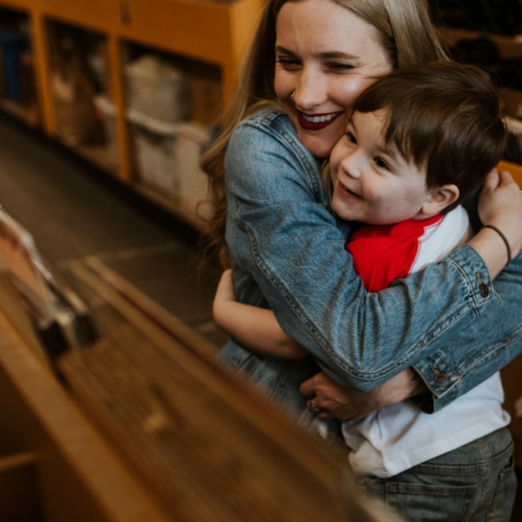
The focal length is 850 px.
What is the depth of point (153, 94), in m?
3.736
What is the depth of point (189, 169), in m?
3.596
